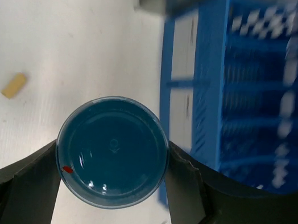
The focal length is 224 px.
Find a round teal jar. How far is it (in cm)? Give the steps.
Location: (111, 139)
Edge pixels: (112, 96), (112, 208)
Apparent size = 208 − 96 = 112 px
Physical size ≈ 6.5 cm
Distance = focal length × physical size ÷ apparent size = 224 × 6.5 ÷ 112 = 13.0 cm
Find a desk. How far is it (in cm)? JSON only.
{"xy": [9, 36], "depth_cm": 27.9}
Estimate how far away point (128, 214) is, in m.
0.386
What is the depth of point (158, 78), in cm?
38.1
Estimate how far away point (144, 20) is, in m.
0.357
